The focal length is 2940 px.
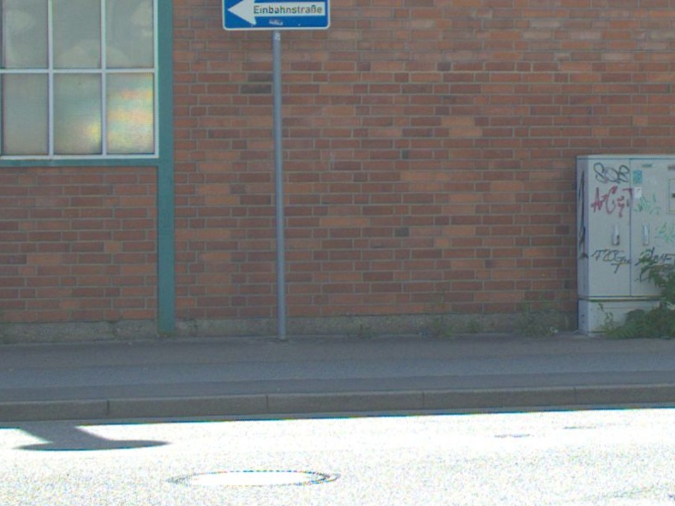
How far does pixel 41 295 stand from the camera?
2212 centimetres

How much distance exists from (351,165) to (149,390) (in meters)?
3.70

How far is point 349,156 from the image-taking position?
881 inches

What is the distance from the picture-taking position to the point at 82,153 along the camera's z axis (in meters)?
22.2

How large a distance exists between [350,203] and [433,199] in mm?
633

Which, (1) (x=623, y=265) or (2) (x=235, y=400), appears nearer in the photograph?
(2) (x=235, y=400)

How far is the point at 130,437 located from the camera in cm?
1742

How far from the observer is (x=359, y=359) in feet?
68.9

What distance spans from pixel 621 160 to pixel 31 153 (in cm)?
444

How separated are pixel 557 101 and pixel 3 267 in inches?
173

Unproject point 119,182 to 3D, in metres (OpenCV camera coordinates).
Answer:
(-1.63, -0.53, 22.17)

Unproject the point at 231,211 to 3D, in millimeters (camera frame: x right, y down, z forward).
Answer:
(-797, -307, 22278)

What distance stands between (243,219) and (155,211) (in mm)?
667

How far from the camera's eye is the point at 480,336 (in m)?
22.6

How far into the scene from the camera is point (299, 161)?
22.3 metres

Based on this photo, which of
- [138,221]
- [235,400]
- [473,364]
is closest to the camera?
[235,400]

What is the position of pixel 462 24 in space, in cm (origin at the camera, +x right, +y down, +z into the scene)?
(96, -174, 2248)

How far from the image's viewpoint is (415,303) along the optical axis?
2252 cm

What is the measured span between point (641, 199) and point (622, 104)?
32.9 inches

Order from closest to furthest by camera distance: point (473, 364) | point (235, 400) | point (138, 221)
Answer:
point (235, 400) → point (473, 364) → point (138, 221)

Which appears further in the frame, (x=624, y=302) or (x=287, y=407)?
(x=624, y=302)

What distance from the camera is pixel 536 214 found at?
2263 cm

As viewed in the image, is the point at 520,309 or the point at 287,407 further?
the point at 520,309
